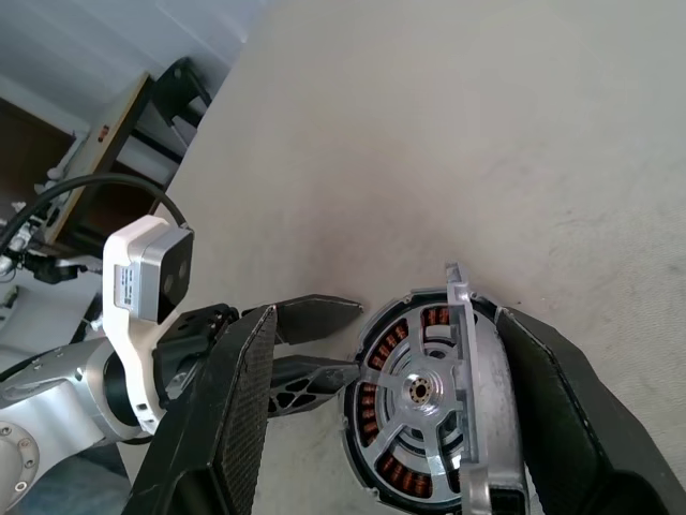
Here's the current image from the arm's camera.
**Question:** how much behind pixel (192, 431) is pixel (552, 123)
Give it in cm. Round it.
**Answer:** about 13 cm

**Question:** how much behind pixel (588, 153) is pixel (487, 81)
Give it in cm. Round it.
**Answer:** about 6 cm

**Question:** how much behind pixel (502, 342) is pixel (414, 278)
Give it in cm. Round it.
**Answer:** about 13 cm

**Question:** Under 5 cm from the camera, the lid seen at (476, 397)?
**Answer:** nope

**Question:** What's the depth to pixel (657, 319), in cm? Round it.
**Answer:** about 14 cm

